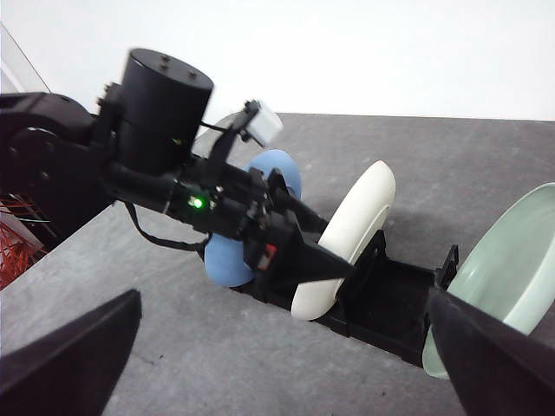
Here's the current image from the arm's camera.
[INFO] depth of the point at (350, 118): 0.88 meters
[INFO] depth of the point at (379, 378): 0.42 meters
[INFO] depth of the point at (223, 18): 0.93 meters
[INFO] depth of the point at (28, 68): 1.82 meters
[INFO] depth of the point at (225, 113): 1.18 meters
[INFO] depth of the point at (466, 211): 0.56 meters
